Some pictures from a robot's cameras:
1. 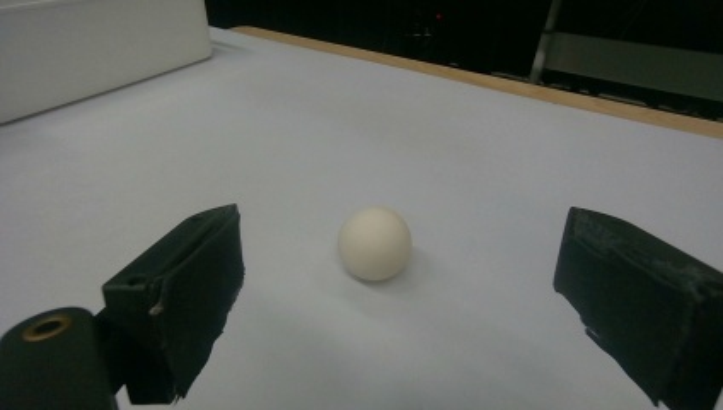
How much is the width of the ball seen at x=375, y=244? The breadth of the ball seen at x=375, y=244 is about 1.5 inches.
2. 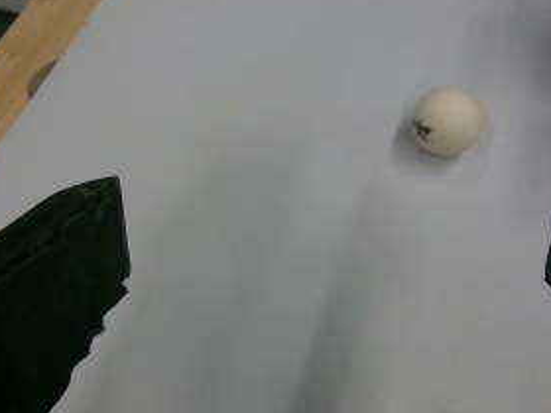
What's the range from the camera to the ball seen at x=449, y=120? Relative to the camera, the ball seen at x=449, y=120 sits at a depth of 9.2 inches.
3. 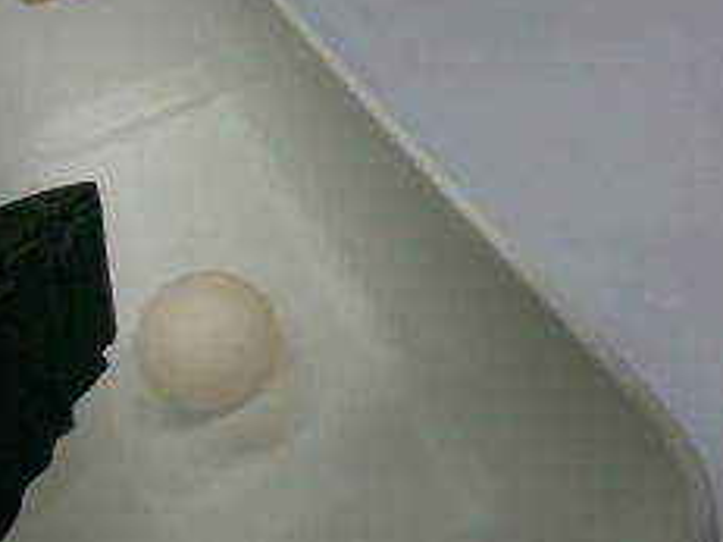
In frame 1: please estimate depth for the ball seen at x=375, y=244 Seen from the camera, the ball seen at x=375, y=244 lies at a depth of 7.2 inches.
